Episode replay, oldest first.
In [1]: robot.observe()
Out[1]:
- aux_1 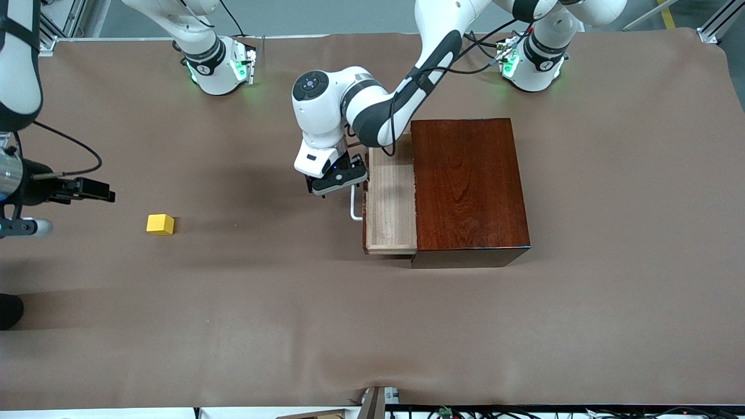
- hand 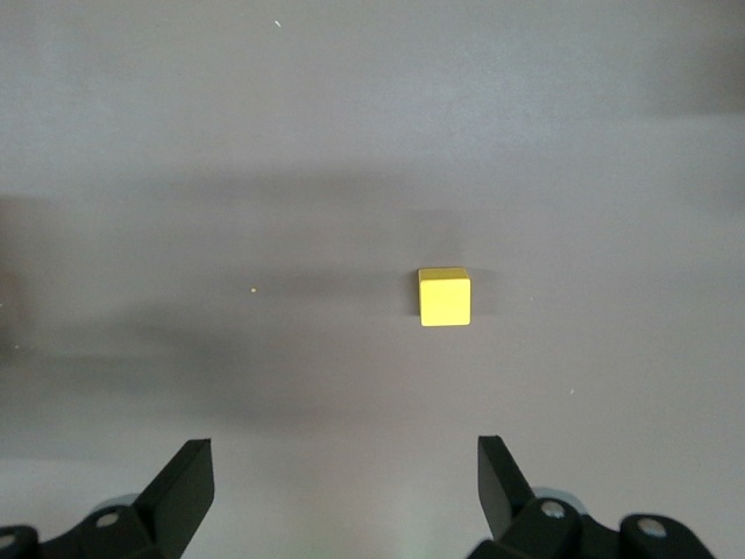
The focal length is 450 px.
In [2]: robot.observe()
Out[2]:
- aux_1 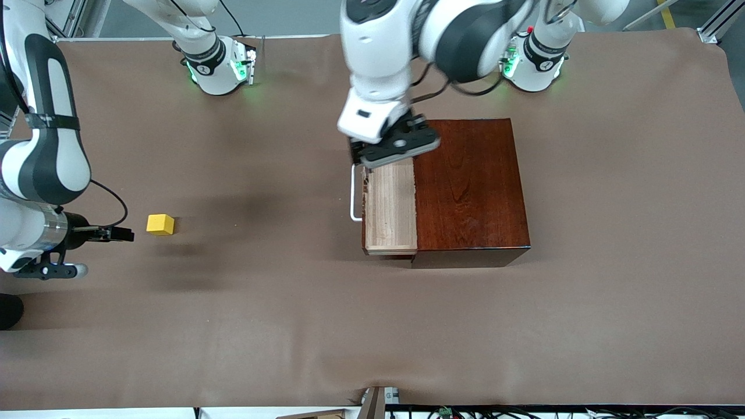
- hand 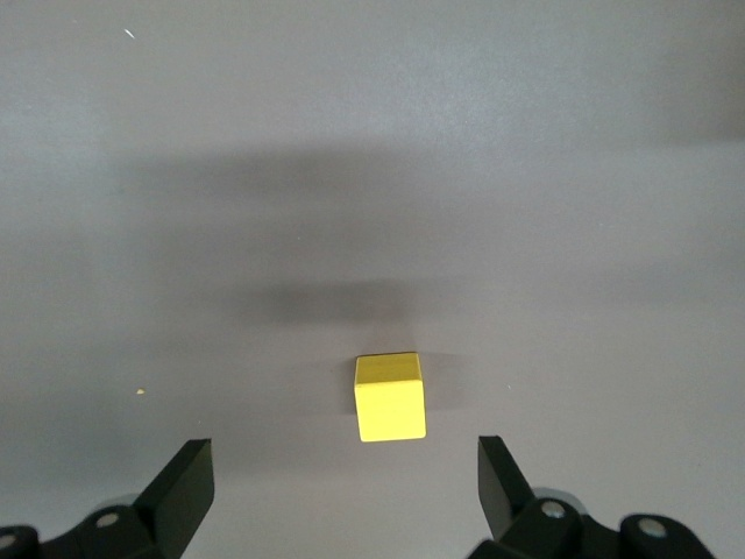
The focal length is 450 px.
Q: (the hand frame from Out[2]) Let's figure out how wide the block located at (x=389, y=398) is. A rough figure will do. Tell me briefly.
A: The width of the block located at (x=389, y=398) is 50 millimetres.
